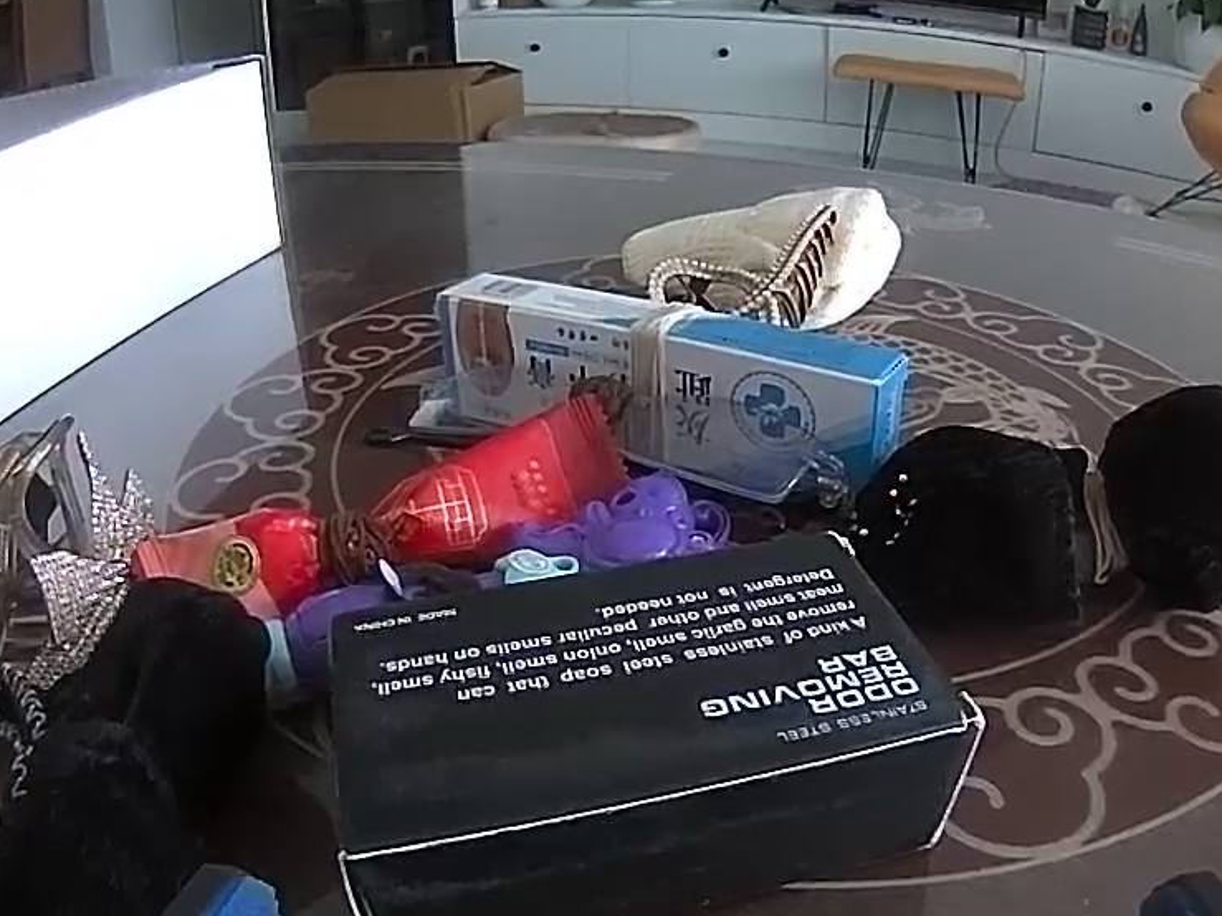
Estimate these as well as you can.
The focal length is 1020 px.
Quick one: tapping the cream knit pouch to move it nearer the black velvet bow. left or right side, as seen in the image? left
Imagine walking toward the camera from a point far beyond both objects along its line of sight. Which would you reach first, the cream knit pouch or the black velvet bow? the cream knit pouch
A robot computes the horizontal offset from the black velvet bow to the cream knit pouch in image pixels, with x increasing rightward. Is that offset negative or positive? negative
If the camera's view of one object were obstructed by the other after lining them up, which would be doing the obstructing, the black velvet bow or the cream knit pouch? the black velvet bow
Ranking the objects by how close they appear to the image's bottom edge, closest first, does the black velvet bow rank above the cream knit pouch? yes
